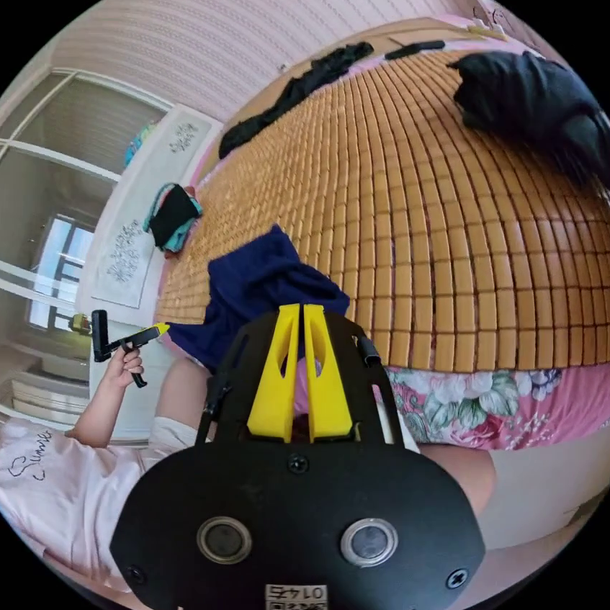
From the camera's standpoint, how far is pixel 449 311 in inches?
6.97

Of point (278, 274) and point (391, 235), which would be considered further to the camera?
point (278, 274)

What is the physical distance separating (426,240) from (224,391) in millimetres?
243

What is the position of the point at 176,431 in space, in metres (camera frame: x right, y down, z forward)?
(-0.294, 0.290, 0.354)

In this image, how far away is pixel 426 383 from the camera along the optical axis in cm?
17.9

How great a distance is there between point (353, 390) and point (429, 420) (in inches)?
6.83

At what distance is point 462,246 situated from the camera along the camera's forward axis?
17.6 cm

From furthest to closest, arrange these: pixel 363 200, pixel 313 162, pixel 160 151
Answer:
1. pixel 160 151
2. pixel 313 162
3. pixel 363 200

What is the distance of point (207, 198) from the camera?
792 millimetres

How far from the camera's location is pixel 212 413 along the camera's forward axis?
0.061 meters

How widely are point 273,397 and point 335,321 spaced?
4.9 cm

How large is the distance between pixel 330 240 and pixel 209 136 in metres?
1.750

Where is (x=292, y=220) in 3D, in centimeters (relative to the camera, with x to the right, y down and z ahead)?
(-2.4, -15.8, 36.2)

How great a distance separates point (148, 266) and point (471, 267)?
139.2cm

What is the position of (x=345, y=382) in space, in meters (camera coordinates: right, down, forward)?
(0.015, 0.029, 0.072)

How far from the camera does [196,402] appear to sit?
1.494 ft

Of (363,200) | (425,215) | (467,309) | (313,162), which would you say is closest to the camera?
(467,309)

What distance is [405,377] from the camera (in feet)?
0.636

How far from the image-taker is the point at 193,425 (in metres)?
0.398

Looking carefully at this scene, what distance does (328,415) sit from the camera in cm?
6.2

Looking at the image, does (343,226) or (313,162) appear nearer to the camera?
(343,226)

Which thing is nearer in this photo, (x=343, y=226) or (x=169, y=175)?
(x=343, y=226)

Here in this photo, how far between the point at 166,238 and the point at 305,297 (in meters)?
0.763
